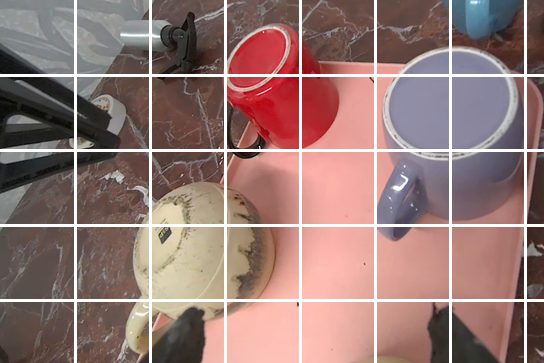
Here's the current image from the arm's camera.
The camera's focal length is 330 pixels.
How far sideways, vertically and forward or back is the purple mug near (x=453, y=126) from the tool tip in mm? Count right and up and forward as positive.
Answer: [+81, +10, +103]
